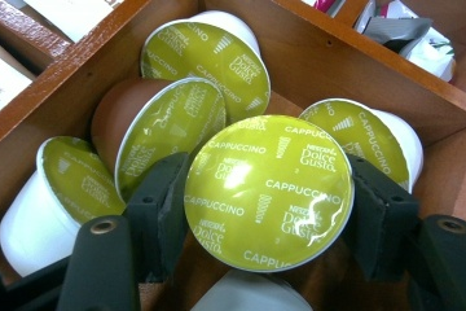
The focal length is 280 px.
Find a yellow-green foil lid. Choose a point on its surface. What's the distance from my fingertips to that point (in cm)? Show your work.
Where the fingertips would meet: pixel (257, 174), depth ≈ 11.4 cm
Yellow-green foil lid: pixel (268, 198), depth ≈ 7.3 cm
Forward = object depth − fingertip depth = 7.3 − 11.4 = -4.1 cm
Right of the fingertips ≈ 0.0 cm
Down from the fingertips ≈ 0.4 cm
Total distance = √(forward² + right² + down²) = √((-4.1)² + 0.0² + 0.4²) = 4.1 cm
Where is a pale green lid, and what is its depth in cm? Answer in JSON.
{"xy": [180, 118], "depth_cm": 9.4}
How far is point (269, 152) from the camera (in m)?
0.076
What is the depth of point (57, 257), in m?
0.075
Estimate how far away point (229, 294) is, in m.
0.082
